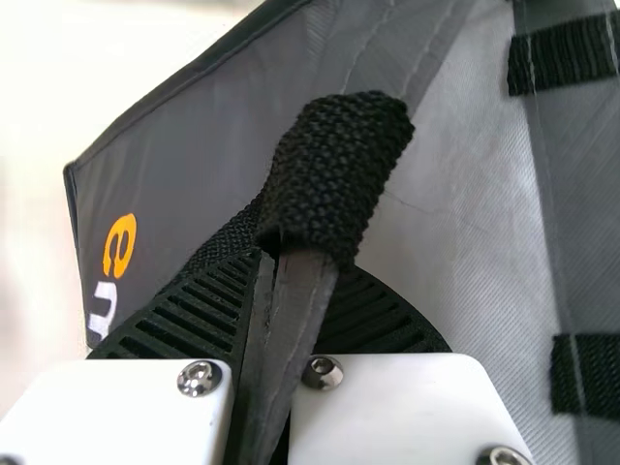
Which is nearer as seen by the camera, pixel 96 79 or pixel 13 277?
pixel 13 277

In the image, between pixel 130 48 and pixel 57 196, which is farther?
pixel 130 48

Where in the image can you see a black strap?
(334,174)

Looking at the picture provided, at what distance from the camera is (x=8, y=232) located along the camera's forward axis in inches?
14.71

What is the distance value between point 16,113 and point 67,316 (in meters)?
0.225

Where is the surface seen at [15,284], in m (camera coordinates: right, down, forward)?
(-0.287, 0.051, 0.366)

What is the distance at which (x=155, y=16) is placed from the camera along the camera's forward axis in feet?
1.658

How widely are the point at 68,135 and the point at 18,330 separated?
0.212 meters

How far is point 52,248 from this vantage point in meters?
0.387

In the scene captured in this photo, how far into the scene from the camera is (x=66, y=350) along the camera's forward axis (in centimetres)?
37.0

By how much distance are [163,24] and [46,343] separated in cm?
41.7

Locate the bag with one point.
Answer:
(301, 310)

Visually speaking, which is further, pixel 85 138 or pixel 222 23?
pixel 222 23

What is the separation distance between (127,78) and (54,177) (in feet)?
0.502

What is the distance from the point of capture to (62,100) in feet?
1.404

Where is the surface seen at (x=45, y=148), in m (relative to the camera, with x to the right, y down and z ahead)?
(-0.287, -0.090, 0.407)

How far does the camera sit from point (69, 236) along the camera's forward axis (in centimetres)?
39.6

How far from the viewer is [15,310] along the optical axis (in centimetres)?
36.1

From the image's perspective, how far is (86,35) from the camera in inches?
18.06
